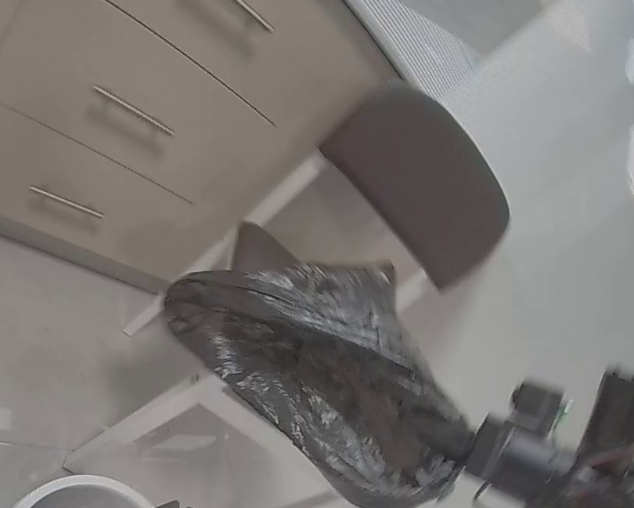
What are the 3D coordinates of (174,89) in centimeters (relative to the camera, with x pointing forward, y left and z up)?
(59.3, 20.7, 26.4)

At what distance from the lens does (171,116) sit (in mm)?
623

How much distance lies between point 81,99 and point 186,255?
43.4 cm

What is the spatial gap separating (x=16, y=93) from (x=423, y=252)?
29.09 inches

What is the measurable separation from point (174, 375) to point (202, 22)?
2.498 ft

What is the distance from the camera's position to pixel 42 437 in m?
0.536

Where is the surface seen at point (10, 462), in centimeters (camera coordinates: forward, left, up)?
(46.1, 46.7, -33.4)

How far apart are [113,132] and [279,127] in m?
0.289

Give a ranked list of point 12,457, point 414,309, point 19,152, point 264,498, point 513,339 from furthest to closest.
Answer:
1. point 414,309
2. point 513,339
3. point 264,498
4. point 19,152
5. point 12,457

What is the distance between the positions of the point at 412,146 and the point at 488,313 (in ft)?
2.294

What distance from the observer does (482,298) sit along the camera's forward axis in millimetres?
1218

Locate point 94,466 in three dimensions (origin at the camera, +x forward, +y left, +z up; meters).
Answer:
(0.587, 0.379, -0.385)

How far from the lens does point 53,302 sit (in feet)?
2.373

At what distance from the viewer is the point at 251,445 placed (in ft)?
3.281

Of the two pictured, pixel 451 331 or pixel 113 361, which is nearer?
pixel 113 361

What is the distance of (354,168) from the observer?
2.240 feet

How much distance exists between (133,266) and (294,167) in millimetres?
415

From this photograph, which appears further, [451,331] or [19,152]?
[451,331]

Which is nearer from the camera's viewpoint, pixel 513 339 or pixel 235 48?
pixel 235 48

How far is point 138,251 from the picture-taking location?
81.8 centimetres

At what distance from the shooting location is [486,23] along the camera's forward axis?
129.1 cm

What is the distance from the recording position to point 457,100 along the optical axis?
151.1cm

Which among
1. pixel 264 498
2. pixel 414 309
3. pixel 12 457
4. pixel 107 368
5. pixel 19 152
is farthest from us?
pixel 414 309
